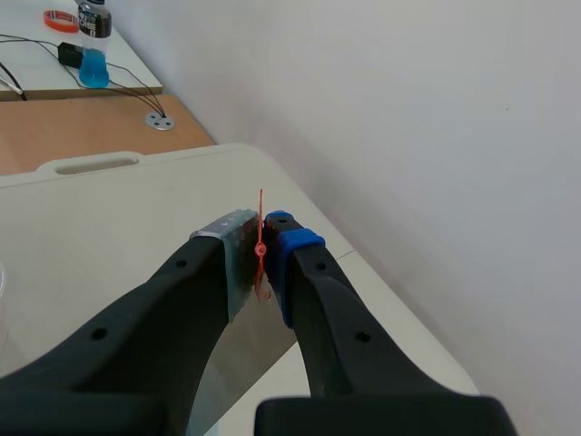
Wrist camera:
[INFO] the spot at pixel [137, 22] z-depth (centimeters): 104
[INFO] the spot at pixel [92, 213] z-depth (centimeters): 41
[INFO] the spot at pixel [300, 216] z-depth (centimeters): 55
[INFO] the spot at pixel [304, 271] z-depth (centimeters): 9
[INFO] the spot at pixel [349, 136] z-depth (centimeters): 65
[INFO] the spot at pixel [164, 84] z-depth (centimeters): 104
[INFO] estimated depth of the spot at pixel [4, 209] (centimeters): 38
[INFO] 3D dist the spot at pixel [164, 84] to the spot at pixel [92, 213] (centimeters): 75
